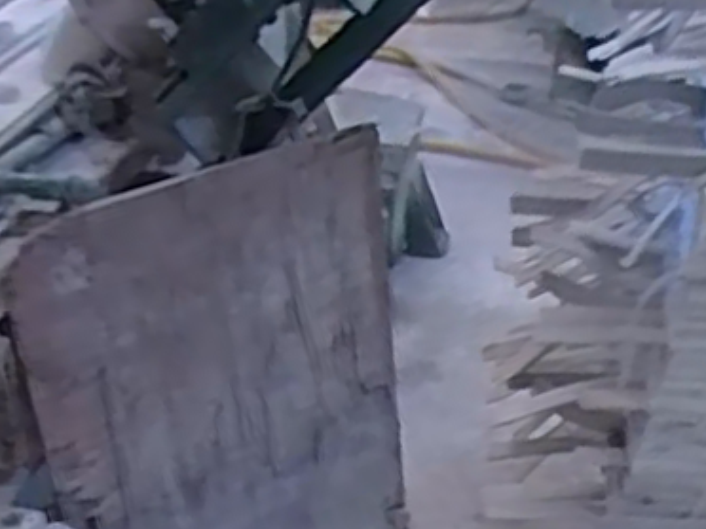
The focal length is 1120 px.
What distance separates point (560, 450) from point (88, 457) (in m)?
0.745

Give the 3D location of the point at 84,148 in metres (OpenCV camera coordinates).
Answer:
(-0.385, -0.166, 1.624)

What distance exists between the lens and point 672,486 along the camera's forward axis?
154.4cm

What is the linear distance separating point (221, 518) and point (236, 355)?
0.254 metres

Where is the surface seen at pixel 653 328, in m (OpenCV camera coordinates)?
(0.401, 0.086, 1.474)

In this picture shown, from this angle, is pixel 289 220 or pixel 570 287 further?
pixel 570 287

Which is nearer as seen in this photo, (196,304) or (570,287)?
(196,304)

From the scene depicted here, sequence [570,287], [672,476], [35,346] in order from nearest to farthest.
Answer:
[35,346] < [672,476] < [570,287]

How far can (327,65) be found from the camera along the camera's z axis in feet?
5.103

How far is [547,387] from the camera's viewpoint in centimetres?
171.4

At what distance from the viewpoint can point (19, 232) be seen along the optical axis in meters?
1.398

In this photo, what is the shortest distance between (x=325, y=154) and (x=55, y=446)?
0.528 metres

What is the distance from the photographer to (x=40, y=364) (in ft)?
4.547

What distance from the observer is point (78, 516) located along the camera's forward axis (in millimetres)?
1487

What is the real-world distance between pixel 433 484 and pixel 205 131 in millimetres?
915

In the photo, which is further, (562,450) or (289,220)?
(562,450)

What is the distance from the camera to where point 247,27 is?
5.031ft

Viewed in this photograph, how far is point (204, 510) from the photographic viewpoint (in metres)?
1.589

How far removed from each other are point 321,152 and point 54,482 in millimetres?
566

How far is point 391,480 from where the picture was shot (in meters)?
1.786

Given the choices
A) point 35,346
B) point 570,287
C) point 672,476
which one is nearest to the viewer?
point 35,346

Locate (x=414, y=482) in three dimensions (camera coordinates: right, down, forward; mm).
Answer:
(119, 420, 2138)

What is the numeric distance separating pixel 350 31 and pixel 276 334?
43.1 centimetres
